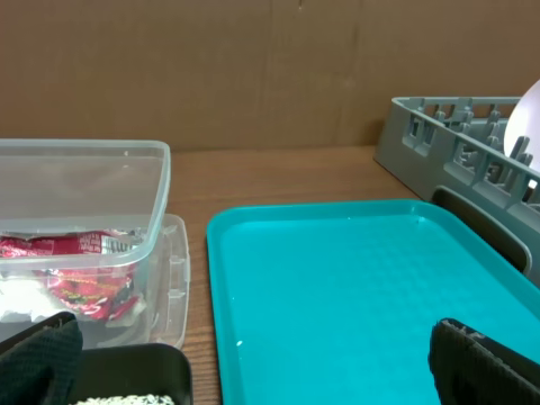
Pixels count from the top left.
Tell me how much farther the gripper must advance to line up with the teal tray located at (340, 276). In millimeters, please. 221 mm
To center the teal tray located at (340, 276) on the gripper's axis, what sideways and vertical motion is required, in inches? 3.2 in to the right, then 5.9 in down
